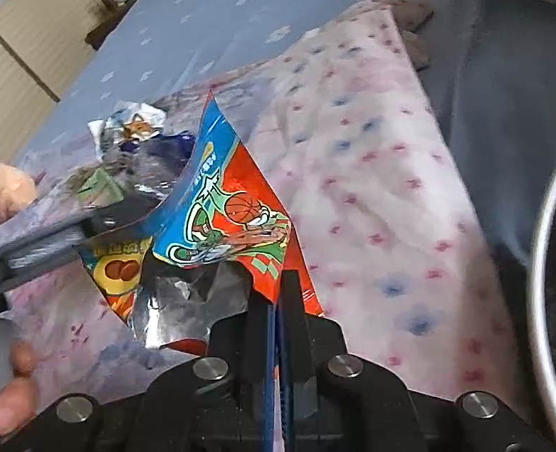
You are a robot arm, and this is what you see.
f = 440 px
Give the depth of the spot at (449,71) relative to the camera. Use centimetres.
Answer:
About 34 cm
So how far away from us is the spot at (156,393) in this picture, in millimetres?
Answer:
About 75 mm
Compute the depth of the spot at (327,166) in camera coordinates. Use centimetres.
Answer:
About 25 cm
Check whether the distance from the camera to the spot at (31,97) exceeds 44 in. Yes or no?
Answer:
Yes
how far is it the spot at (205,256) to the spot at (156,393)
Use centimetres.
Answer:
About 5 cm
